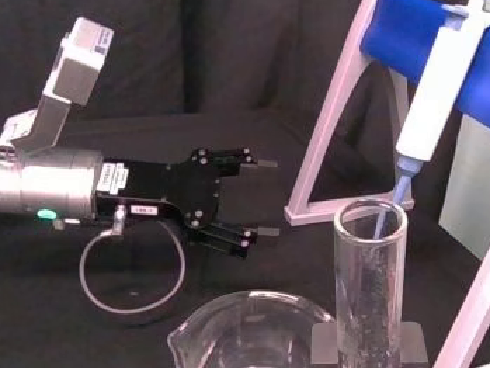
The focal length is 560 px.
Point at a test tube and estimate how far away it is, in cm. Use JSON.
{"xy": [368, 257], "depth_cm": 12.3}
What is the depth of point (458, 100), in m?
0.432
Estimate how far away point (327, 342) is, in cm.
14.7
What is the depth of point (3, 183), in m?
0.414
